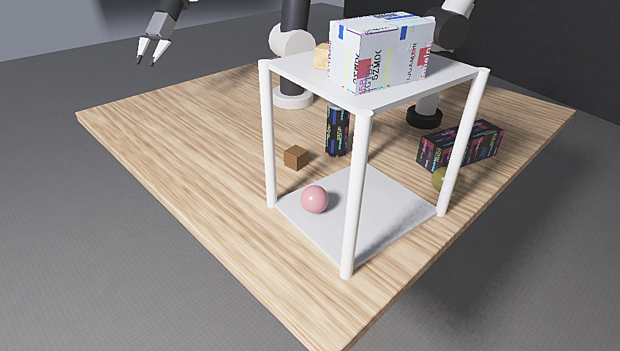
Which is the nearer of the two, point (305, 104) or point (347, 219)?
point (347, 219)

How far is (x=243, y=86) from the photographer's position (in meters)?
1.250

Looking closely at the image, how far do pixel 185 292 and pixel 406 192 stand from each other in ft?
3.786

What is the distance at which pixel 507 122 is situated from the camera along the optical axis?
1072mm

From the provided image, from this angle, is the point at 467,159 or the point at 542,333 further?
the point at 542,333

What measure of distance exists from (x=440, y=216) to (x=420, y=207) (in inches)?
1.62

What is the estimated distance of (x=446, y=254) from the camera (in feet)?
5.744

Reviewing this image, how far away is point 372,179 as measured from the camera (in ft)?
2.674

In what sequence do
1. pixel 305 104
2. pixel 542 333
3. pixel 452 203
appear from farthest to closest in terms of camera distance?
1. pixel 542 333
2. pixel 305 104
3. pixel 452 203

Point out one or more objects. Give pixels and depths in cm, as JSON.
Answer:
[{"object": "cube", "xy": [296, 157], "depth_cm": 82.5}, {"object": "can", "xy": [337, 131], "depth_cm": 85.2}, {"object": "box", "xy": [379, 51], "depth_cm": 46.0}]

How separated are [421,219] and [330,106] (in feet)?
1.042

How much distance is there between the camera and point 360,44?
43.9cm

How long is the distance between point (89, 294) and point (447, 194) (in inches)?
59.62

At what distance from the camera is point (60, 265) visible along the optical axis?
1.653 metres

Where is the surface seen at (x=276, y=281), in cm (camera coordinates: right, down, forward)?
(-5.4, 17.2, 59.8)

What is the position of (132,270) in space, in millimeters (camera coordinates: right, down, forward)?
(-789, 421, 1638)

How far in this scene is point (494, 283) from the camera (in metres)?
1.617

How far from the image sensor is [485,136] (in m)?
0.855
